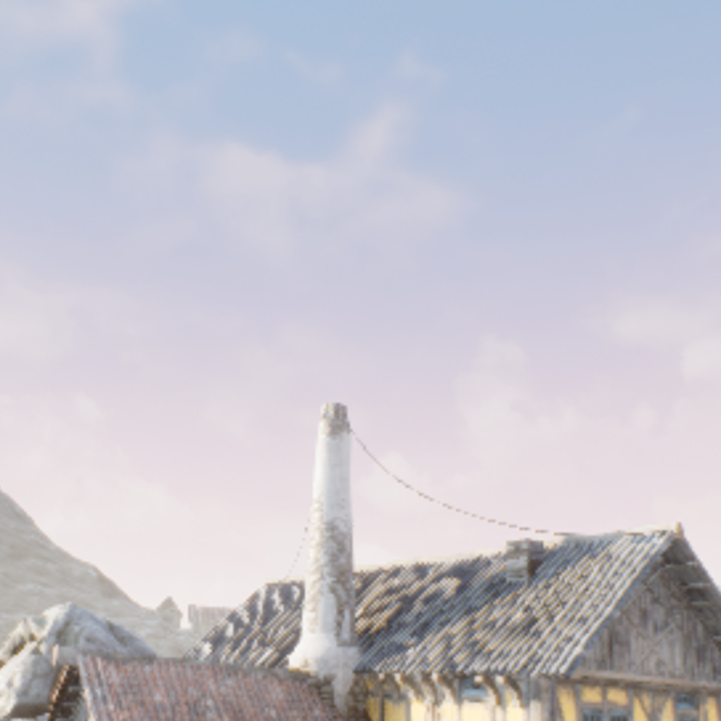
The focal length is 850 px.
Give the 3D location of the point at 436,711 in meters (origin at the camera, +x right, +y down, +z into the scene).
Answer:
(1.48, 7.23, 16.83)

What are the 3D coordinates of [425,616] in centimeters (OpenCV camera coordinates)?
(137, 589, 1893)

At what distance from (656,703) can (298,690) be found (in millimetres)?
7062

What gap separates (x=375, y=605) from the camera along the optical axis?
20.9 meters

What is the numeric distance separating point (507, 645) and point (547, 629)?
2.53 feet

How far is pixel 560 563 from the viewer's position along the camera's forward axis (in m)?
18.5

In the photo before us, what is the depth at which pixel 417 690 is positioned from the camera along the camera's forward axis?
1730 centimetres

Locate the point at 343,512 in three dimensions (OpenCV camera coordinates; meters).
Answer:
(-0.48, 3.74, 19.79)

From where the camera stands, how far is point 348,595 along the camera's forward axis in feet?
62.5

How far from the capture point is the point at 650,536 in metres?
17.8

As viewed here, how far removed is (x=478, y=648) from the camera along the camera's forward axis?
16.5 m

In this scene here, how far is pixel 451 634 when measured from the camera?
694 inches

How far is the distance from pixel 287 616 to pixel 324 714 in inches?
237

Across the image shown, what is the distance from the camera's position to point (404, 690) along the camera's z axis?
17.6m

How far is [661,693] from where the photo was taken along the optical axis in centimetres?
1756
